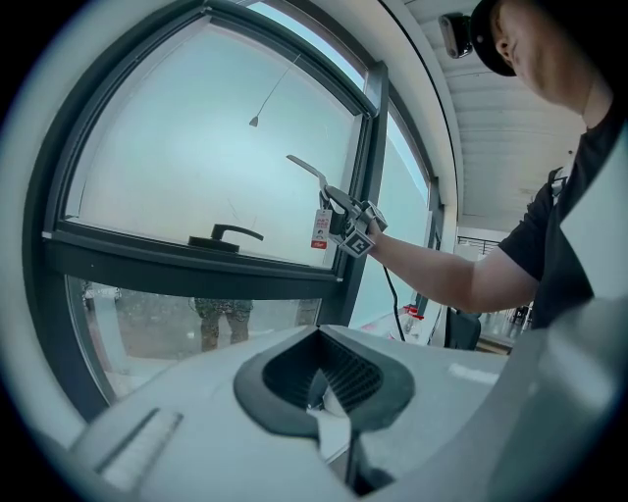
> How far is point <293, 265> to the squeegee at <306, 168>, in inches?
~12.4 inches
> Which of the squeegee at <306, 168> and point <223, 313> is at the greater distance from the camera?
the squeegee at <306, 168>
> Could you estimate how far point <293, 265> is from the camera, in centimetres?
~44.3 centimetres
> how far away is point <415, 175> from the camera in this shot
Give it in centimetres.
~120.6 centimetres
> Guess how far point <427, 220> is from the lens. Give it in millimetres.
~1690 millimetres
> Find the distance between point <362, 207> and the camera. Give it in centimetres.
~35.9 centimetres
